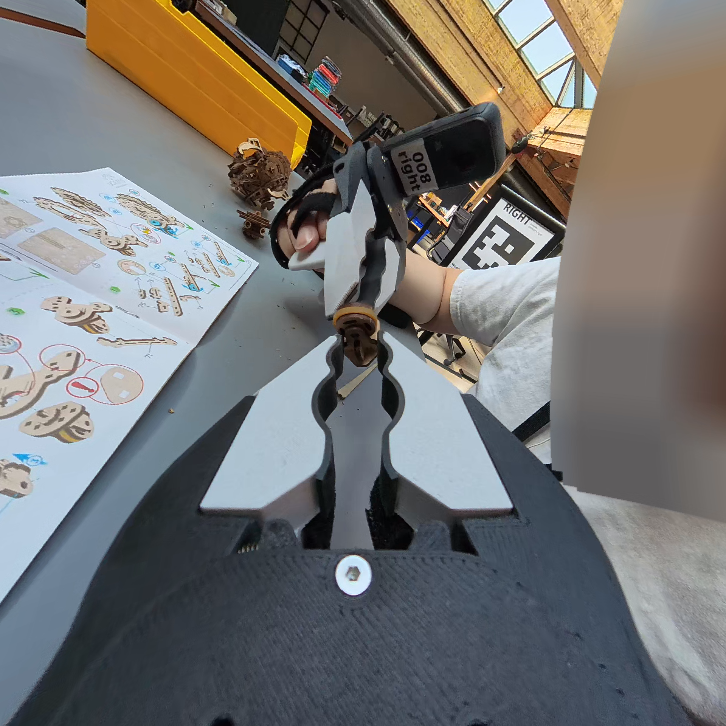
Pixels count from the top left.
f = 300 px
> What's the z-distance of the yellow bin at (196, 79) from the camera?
About 0.426 metres
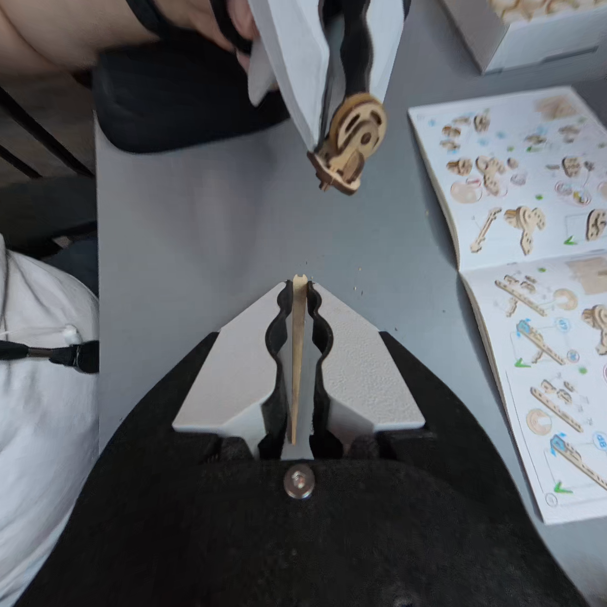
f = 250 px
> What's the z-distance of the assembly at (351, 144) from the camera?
About 0.091 metres
